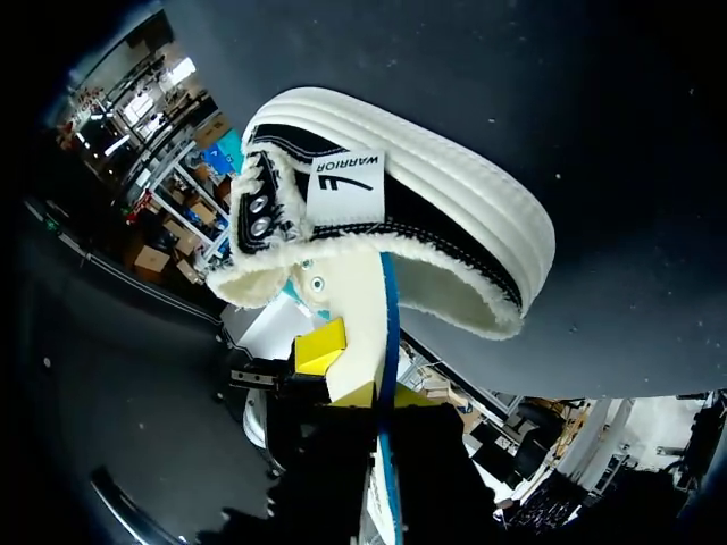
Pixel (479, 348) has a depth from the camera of 0.308 m.
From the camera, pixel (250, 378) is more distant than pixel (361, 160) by 0.072 m.
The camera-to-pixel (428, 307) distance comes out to 0.138 m.
